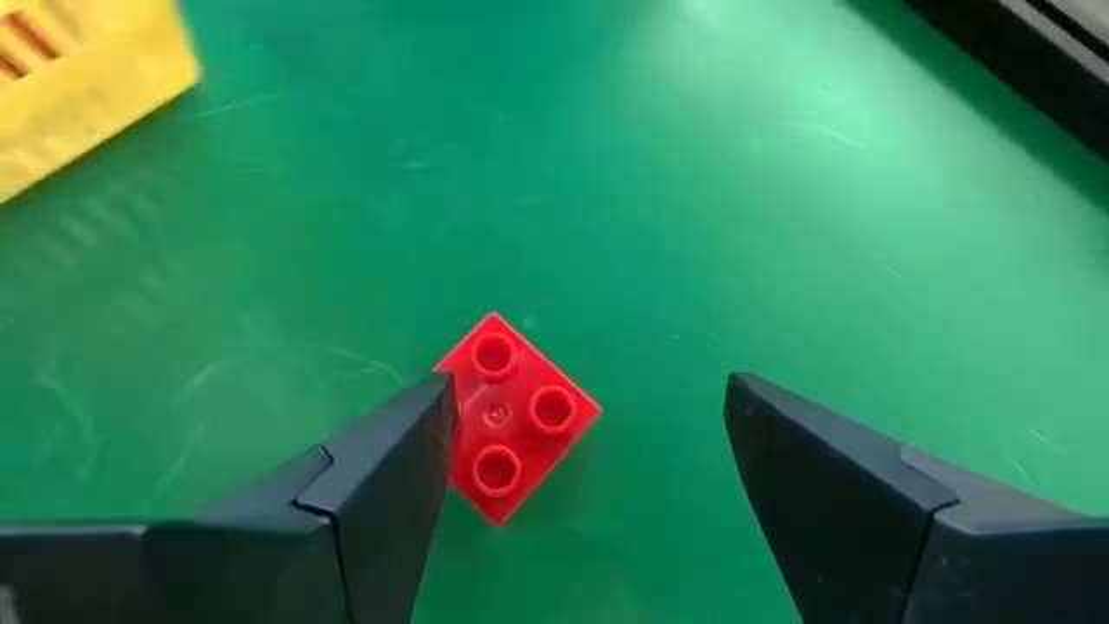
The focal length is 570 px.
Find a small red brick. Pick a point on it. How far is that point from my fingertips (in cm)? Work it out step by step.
Where the fingertips would meet: pixel (607, 409), depth ≈ 10.9 cm
Small red brick: pixel (517, 413), depth ≈ 11.5 cm
Forward = object depth - fingertip depth = 11.5 - 10.9 = 0.6 cm
Right of the fingertips ≈ -1.8 cm
Down from the fingertips ≈ 0.2 cm
Total distance = sqrt(forward^2 + right^2 + down^2) = sqrt(0.6^2 + (-1.8)^2 + 0.2^2) = 1.9 cm
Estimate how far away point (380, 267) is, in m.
0.143
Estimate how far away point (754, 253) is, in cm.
15.5
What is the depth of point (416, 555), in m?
0.085
